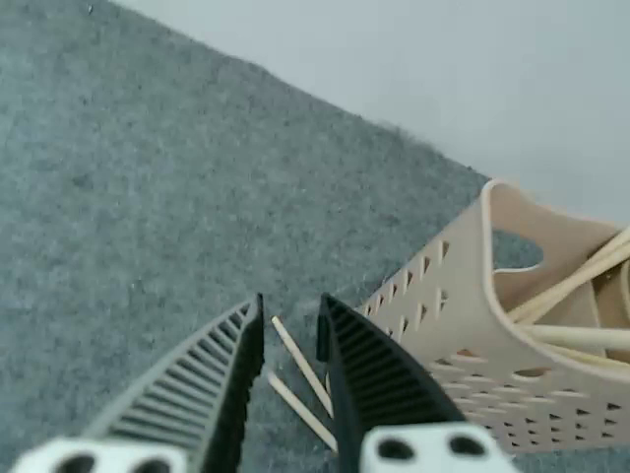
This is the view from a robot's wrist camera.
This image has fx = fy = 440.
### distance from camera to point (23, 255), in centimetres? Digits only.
25.7

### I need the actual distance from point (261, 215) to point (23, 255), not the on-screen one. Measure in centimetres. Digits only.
14.3

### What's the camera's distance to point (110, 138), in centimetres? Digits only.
30.8

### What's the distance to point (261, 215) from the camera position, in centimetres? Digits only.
30.9

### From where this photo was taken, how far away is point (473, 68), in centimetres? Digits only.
39.0

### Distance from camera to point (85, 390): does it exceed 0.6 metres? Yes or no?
No.

